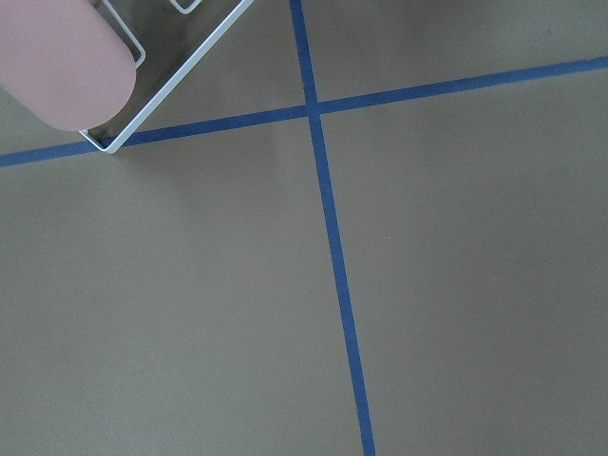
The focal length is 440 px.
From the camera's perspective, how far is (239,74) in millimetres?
368

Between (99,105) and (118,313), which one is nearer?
(99,105)

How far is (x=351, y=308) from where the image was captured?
0.372 m

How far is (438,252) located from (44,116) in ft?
1.014

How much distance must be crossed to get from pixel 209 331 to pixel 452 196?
0.766 ft

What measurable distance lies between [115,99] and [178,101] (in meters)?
0.077

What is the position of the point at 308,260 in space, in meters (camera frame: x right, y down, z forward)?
(0.003, 0.025, 0.371)

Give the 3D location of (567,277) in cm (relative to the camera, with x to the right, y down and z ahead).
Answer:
(22.2, 4.0, 37.3)

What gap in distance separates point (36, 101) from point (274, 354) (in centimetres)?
25.3

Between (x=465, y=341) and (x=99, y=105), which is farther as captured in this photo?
(x=465, y=341)

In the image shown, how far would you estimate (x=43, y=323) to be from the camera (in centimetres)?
37.0

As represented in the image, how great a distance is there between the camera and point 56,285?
37.0 centimetres

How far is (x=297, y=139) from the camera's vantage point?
369 mm

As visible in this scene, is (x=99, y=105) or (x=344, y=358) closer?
(x=99, y=105)

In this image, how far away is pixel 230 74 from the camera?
0.368 m

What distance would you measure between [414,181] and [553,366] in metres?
0.196

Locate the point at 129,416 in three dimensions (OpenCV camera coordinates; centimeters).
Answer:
(-14.7, 15.7, 37.2)

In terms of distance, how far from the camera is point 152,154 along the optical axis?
369mm

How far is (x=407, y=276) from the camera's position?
1.221 feet

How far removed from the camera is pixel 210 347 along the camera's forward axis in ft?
1.219

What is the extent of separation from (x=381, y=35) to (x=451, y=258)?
0.196 m
